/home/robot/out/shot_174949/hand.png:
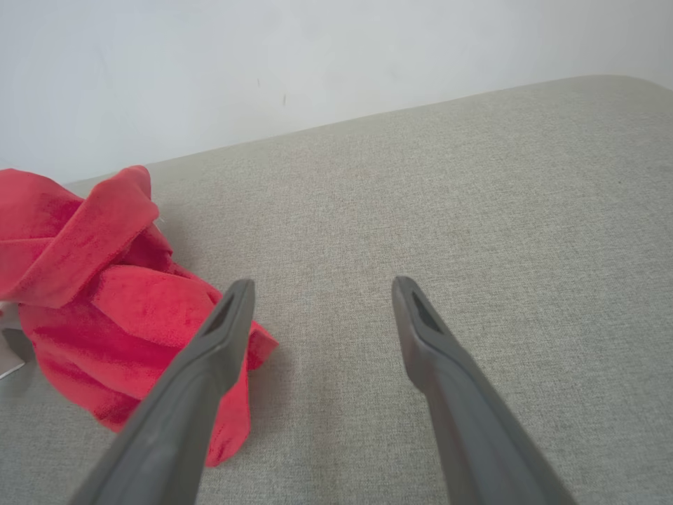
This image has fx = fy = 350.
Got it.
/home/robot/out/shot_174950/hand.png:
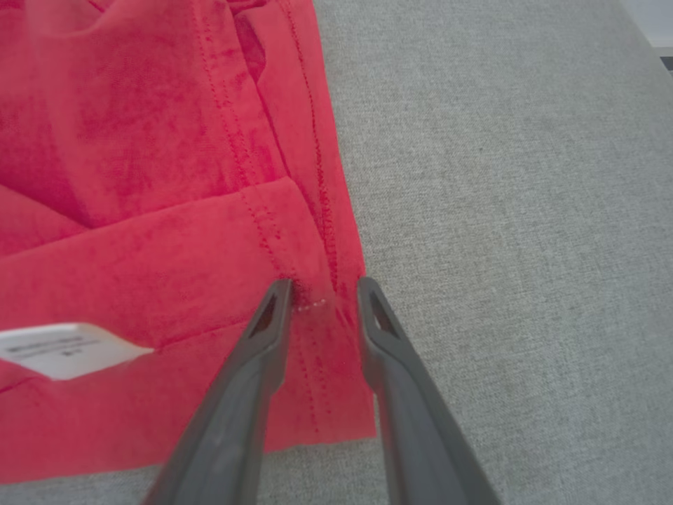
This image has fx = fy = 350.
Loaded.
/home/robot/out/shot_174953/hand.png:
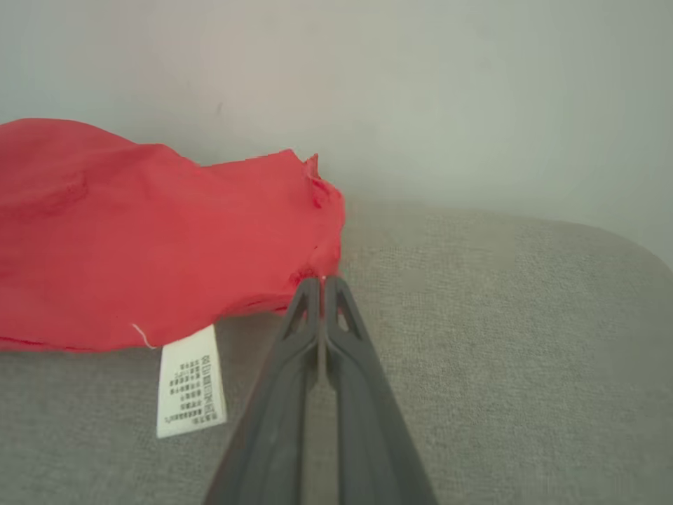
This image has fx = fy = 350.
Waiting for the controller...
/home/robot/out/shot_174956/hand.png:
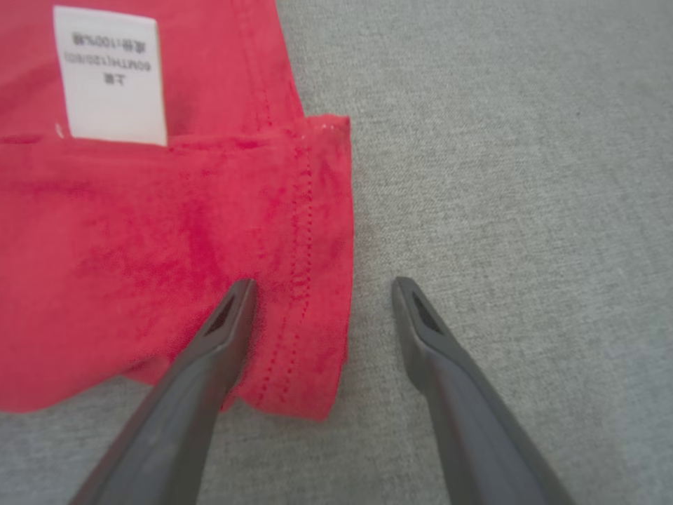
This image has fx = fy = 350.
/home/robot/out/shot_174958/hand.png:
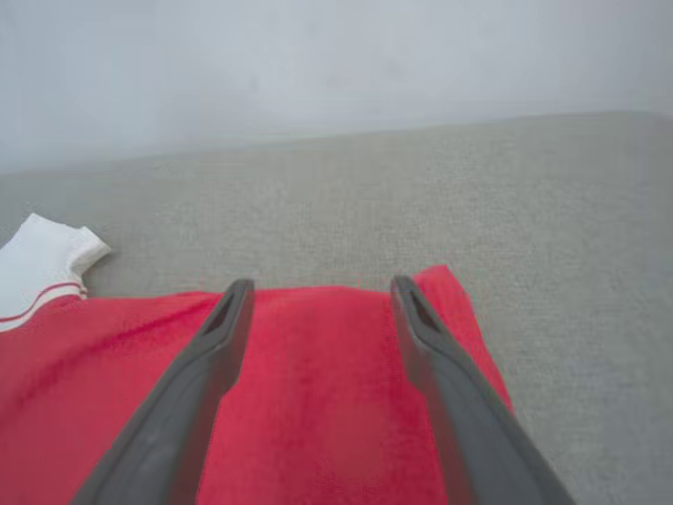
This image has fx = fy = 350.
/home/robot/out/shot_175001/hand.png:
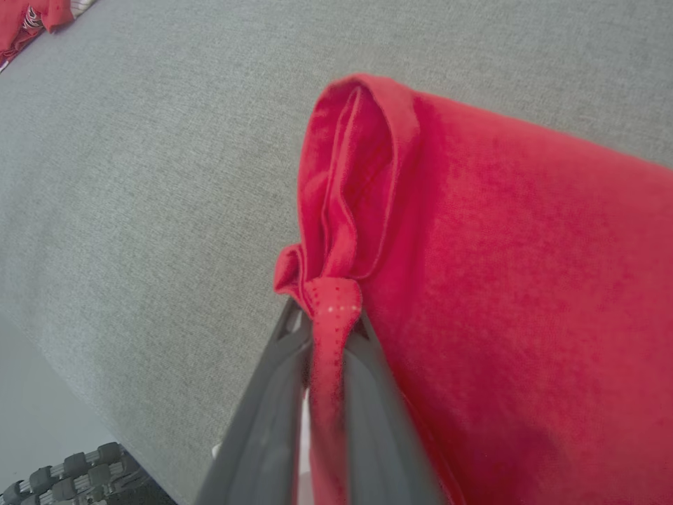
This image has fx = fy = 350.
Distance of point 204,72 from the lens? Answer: about 22.4 centimetres
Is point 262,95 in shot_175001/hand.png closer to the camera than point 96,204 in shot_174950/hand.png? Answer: no
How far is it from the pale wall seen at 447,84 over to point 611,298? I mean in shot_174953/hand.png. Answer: about 26.1 centimetres
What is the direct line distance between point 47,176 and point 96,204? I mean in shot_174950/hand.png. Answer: about 2.8 centimetres
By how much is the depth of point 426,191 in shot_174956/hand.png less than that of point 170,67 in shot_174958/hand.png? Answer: 33.9 centimetres
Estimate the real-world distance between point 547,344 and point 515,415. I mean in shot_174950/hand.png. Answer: about 3.1 centimetres
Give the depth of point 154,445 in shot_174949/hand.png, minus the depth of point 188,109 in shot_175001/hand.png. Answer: -15.7 centimetres
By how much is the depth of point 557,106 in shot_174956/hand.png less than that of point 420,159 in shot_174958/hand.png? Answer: 17.7 centimetres
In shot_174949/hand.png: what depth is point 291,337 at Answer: about 21.0 centimetres
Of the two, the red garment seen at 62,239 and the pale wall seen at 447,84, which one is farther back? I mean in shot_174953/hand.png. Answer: the pale wall
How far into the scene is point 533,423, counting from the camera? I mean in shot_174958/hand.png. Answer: about 16.6 centimetres
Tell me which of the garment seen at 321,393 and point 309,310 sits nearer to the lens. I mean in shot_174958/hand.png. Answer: the garment seen at 321,393
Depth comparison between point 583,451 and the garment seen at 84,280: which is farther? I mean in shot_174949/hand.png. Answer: the garment seen at 84,280
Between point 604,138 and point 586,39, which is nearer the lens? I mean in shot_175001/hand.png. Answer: point 604,138
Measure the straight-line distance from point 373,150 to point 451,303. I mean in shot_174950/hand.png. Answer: about 7.4 centimetres
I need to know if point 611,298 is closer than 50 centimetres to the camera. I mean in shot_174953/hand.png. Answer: yes
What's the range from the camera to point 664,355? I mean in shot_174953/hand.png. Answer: about 22.7 centimetres
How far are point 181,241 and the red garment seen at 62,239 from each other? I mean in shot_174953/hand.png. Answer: about 9.0 centimetres
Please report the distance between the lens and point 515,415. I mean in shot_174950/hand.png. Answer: about 12.4 centimetres
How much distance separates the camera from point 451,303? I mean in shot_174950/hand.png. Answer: about 13.5 centimetres
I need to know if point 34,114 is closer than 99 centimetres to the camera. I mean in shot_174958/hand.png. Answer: yes
